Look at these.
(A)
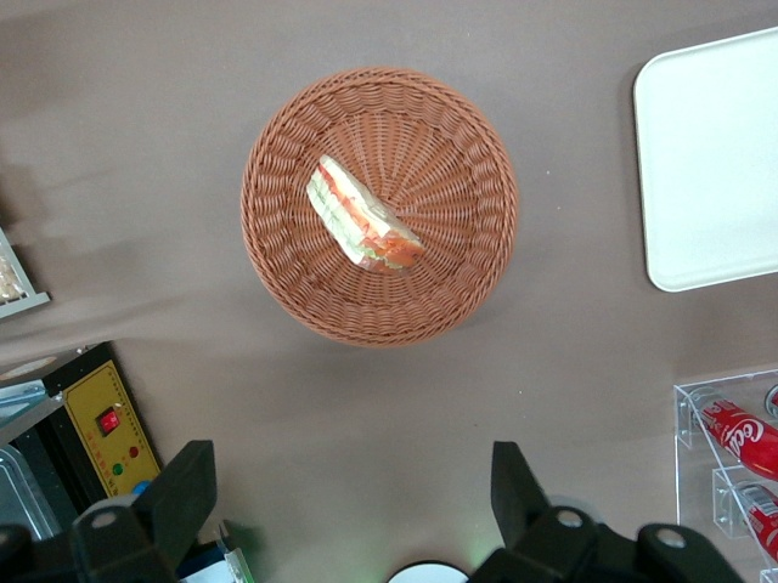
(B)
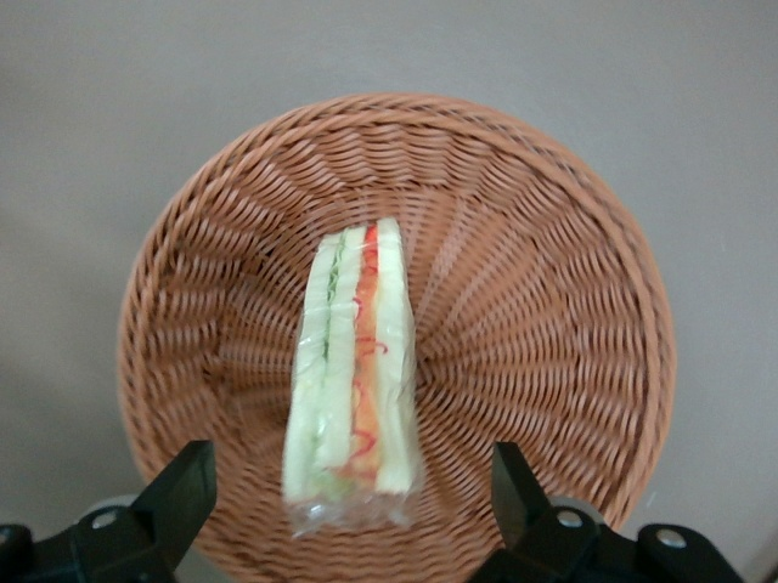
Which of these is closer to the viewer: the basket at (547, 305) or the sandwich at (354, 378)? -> sandwich
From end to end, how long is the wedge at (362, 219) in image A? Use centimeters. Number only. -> 14.4
